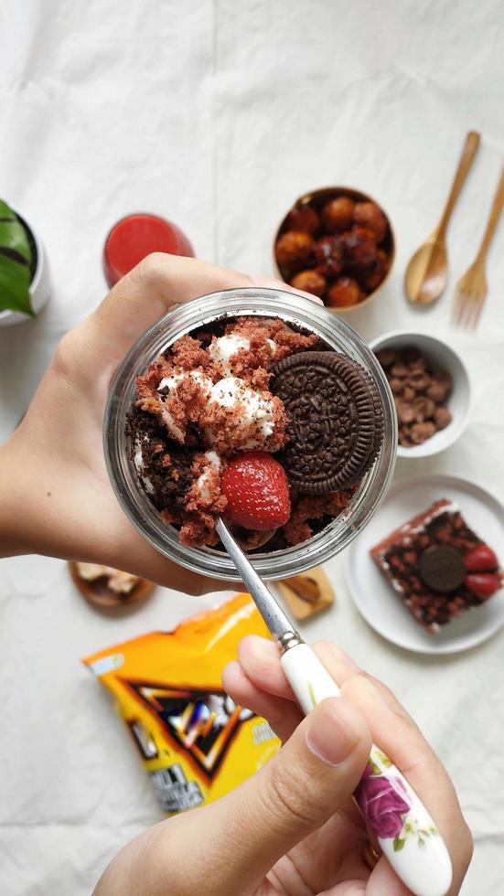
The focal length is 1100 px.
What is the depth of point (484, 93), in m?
0.501
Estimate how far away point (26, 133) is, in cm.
49.3
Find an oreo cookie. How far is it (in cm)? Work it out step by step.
Pixel: (328, 421)
Edge pixels: (319, 353), (336, 490)
Size in pixels = √((336 - 319)² + (490 - 353)²) = 138 px
Physical size ≈ 4.3 cm
Distance = focal length × physical size / size in pixels = 1100 × 4.3 / 138 = 34.3 cm
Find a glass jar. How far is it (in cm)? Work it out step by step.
Pixel: (158, 346)
Edge pixels: (216, 293), (273, 579)
Size in pixels = √((273 - 216)² + (579 - 293)²) = 292 px
Physical size ≈ 9.6 cm
Distance = focal length × physical size / size in pixels = 1100 × 9.6 / 292 = 36.2 cm
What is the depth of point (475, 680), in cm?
49.7
